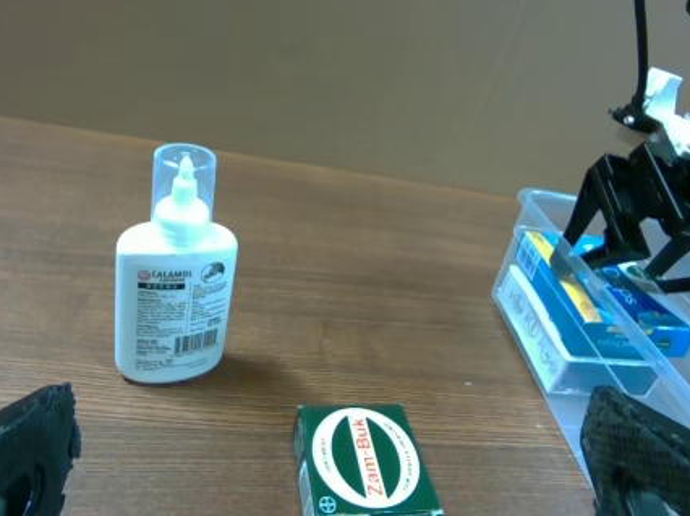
the bottle @ (175, 249) width across:
0.060 m
